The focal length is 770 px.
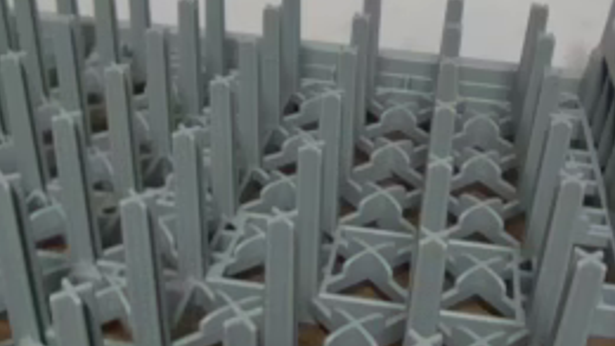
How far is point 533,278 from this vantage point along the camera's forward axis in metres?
0.36

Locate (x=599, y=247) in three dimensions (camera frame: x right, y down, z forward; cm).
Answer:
(15.5, 4.0, 40.1)

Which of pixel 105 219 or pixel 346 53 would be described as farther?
pixel 346 53

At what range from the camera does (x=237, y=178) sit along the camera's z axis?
0.43 metres

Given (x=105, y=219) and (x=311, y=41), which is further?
(x=311, y=41)

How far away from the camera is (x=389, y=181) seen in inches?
17.94

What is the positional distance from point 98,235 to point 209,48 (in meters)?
0.20

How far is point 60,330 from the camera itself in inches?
9.42

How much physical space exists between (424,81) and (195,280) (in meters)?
0.26

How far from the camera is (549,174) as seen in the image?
14.92 inches

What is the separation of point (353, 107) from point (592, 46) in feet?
0.72

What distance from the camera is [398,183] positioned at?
1.497ft

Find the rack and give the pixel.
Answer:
(337, 226)

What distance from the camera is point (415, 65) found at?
55.6 cm

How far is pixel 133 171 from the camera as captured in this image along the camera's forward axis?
0.41 m

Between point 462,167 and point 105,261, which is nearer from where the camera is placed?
point 105,261

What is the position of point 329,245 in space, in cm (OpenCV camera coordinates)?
(1.2, 3.7, 38.9)

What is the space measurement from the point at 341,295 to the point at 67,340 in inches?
6.17
